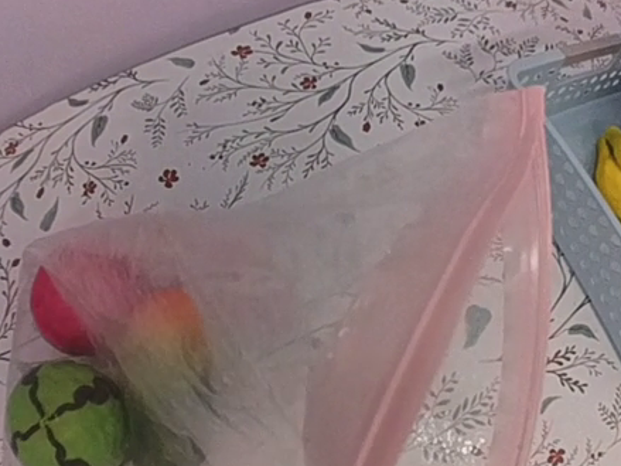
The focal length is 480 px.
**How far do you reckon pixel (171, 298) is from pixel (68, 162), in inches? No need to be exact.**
6 inches

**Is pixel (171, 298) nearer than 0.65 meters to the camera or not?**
Yes.

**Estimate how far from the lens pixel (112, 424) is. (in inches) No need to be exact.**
About 10 inches.

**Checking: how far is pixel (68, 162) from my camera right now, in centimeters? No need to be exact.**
The depth is 38 centimeters.

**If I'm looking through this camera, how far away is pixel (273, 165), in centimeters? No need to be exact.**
Its depth is about 38 centimeters.

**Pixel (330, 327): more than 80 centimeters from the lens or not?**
No.

